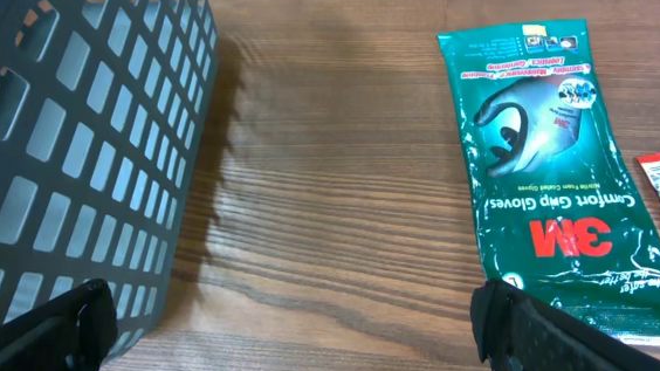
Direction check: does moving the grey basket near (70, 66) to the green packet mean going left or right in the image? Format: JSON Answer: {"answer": "right"}
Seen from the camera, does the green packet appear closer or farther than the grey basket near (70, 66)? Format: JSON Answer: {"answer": "farther"}
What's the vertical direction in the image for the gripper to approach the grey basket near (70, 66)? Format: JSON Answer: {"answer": "up"}
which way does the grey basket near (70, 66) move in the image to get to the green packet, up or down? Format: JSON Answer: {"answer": "down"}
